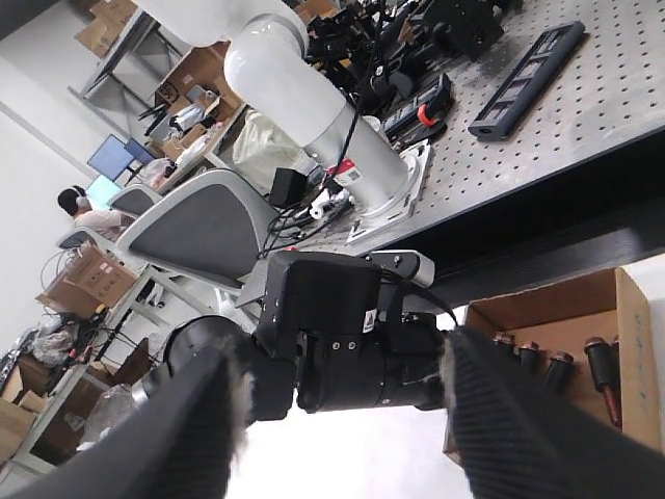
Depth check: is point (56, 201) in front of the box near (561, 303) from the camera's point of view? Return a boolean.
false
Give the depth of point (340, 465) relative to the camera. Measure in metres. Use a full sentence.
Measured from the camera, point (340, 465) is 0.561 metres away.
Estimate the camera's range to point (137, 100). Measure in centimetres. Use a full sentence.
Looking through the camera, point (137, 100) is about 385.8 centimetres away.
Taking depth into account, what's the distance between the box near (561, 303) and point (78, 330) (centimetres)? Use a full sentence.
The 3D distance between the box near (561, 303) and point (78, 330) comes to 248.0 centimetres.
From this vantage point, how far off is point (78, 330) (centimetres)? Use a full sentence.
Point (78, 330) is at a depth of 244.5 centimetres.
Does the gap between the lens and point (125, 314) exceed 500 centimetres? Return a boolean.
false
